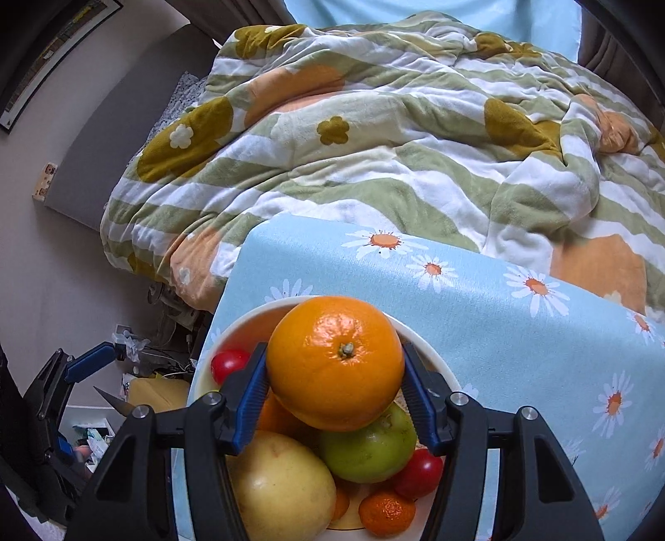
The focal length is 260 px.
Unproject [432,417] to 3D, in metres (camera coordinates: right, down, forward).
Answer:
(0.031, 0.042, 0.068)

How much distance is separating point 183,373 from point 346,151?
1175 millimetres

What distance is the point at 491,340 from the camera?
14.0 cm

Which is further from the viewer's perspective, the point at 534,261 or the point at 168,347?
the point at 168,347

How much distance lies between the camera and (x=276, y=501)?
0.237ft

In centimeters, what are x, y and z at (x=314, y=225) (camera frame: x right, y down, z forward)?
(-1.8, -5.4, 23.2)

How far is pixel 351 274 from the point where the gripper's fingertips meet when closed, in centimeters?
7.3

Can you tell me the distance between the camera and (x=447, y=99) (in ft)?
1.162

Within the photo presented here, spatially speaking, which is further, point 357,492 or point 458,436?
point 357,492

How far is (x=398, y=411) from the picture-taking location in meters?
0.117

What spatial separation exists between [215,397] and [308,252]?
5.88 inches

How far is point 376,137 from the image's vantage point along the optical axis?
0.419 m

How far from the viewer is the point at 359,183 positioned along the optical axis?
0.391m

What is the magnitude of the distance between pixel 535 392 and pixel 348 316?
0.144 m

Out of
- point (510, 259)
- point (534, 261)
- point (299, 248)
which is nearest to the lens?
point (299, 248)

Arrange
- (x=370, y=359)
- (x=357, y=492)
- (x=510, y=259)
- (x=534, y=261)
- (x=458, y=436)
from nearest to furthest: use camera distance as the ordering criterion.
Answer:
(x=458, y=436) → (x=370, y=359) → (x=357, y=492) → (x=534, y=261) → (x=510, y=259)

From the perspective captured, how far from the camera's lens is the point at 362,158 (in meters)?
0.430

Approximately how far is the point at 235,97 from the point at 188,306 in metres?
0.881

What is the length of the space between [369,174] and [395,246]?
0.266 metres

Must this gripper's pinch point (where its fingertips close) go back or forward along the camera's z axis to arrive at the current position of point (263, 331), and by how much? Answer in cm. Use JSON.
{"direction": "forward", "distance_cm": 3.8}

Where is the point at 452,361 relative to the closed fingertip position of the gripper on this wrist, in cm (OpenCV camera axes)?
(7.6, 1.3, 1.7)

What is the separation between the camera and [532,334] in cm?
13.0

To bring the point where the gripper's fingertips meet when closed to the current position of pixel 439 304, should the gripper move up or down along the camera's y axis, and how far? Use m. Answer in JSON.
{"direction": "up", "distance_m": 0.024}

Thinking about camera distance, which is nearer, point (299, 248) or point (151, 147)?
point (299, 248)

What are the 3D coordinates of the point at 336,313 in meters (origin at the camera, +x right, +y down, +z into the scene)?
(0.001, 0.011, 0.099)

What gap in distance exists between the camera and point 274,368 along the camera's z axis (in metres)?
0.097

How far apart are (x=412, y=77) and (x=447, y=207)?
375 millimetres
